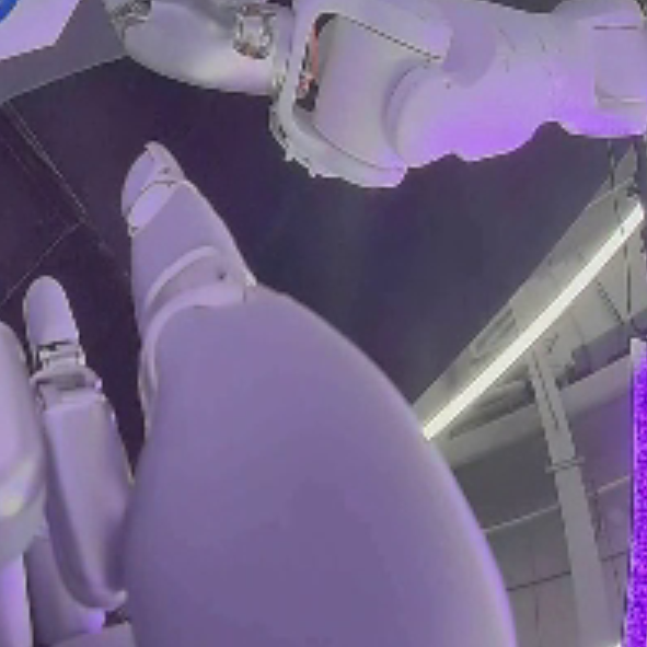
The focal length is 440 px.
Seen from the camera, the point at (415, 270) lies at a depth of 1.241 m.
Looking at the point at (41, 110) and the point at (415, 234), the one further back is the point at (415, 234).
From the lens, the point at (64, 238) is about 0.864 m away.
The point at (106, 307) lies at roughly 0.935 m from the camera.
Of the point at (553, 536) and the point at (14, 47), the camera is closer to the point at (14, 47).
